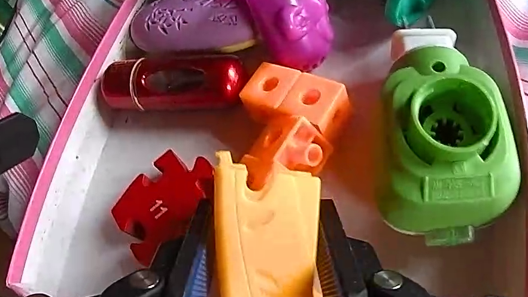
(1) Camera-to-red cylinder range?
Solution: 0.158 metres.
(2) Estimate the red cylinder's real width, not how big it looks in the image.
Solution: 0.025 metres.
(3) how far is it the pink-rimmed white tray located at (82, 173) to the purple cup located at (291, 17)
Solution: 0.122 metres.
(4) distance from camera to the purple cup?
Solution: 0.143 metres.
